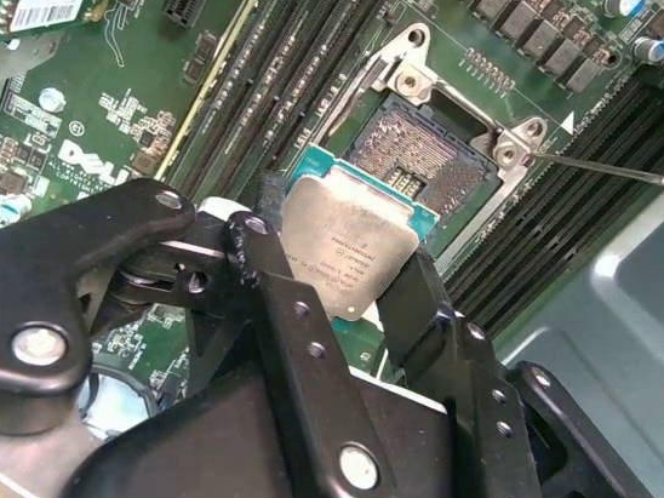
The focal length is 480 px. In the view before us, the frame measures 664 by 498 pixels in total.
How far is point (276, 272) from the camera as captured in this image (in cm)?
9.8

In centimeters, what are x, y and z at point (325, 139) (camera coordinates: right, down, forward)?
(-0.3, -3.9, 17.5)

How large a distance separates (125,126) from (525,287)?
0.574 feet

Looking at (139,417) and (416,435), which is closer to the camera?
(416,435)

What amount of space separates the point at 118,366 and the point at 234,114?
0.432 feet

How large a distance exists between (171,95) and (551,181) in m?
0.14

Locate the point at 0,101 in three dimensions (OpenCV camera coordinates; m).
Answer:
(-0.114, -0.051, 0.159)

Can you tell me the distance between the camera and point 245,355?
0.290 feet

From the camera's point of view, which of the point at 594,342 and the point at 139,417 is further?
the point at 139,417

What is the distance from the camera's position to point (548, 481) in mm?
100

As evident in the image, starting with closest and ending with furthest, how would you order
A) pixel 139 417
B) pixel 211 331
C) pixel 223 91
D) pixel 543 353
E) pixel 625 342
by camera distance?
1. pixel 211 331
2. pixel 223 91
3. pixel 625 342
4. pixel 543 353
5. pixel 139 417

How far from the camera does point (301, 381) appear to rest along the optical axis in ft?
0.23

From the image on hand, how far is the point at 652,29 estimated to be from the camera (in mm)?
166

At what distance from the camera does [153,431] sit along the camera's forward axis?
5.9 centimetres

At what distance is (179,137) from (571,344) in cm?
17.6

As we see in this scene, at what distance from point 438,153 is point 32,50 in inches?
5.15

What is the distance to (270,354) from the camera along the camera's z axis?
0.08m

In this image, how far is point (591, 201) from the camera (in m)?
0.19

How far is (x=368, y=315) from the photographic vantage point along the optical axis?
212mm

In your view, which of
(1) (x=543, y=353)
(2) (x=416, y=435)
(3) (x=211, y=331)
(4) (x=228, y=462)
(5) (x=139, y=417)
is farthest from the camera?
(5) (x=139, y=417)

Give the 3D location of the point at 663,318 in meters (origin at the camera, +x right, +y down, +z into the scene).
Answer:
(0.120, 0.025, 0.177)

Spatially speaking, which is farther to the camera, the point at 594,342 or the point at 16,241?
the point at 594,342

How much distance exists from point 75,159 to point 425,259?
12.9 cm
